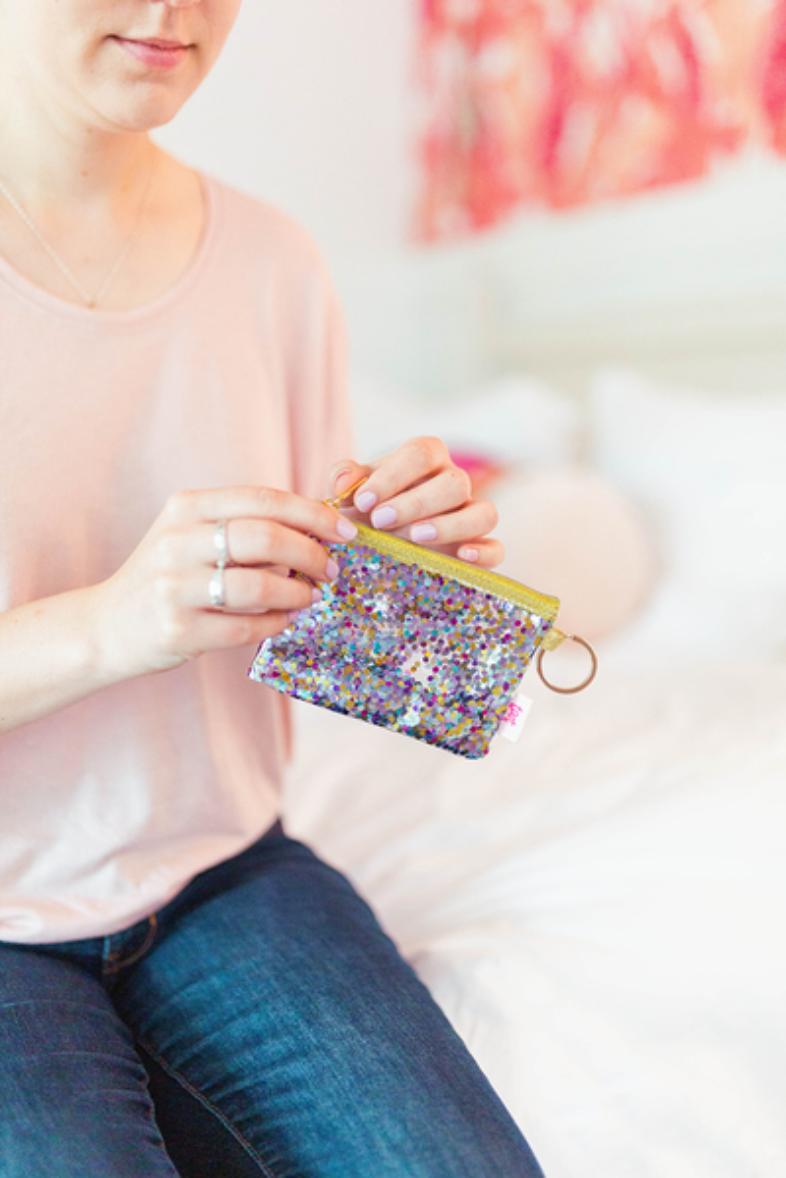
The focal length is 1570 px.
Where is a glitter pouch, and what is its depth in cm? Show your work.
Location: (415, 644)
Endpoints: (262, 644), (596, 660)
Size in the image = sqrt((596 - 262)^2 + (660 - 644)^2) = 334 px
Real size ≈ 13.9 cm
Depth = focal length * real size / size in the image = 1570 * 13.9 / 334 = 65.3 cm
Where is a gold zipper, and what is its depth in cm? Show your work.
Location: (452, 568)
Endpoints: (327, 503), (562, 635)
Size in the image = sqrt((562 - 327)^2 + (635 - 503)^2) = 270 px
Real size ≈ 11.1 cm
Depth = focal length * real size / size in the image = 1570 * 11.1 / 270 = 64.5 cm
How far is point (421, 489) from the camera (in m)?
0.64
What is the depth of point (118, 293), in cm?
68.7
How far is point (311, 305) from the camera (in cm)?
76.3
